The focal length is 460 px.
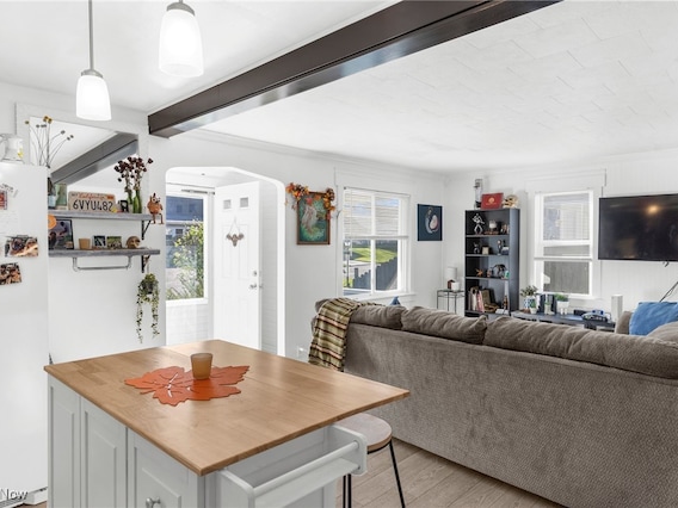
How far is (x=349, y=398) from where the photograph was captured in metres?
1.56

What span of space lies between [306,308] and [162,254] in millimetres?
1772

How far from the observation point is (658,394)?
76.8 inches

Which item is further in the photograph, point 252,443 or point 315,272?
point 315,272

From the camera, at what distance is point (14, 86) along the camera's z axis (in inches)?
120

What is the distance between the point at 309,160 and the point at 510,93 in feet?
8.11

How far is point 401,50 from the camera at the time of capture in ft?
6.63

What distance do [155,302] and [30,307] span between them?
124cm

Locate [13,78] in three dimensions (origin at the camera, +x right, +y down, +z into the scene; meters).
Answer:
(-2.05, -1.11, 2.94)

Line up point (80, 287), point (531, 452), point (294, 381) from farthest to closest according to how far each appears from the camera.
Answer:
1. point (80, 287)
2. point (531, 452)
3. point (294, 381)

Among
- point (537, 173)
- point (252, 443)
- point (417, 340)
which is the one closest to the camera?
point (252, 443)

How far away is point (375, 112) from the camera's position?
363 cm

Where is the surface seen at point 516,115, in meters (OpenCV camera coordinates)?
(1.40, -1.10, 3.65)

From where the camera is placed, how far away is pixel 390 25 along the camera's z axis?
1.94m

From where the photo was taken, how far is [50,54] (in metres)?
2.56

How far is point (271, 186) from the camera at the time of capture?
5217 millimetres

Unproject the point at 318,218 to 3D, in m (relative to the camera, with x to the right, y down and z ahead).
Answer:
(-0.23, -0.39, 5.14)

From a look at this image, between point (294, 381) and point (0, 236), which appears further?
point (0, 236)

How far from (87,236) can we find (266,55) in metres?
1.91

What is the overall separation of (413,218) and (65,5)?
4985 mm

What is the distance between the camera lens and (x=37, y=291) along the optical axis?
250 centimetres

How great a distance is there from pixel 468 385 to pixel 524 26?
1.88 m
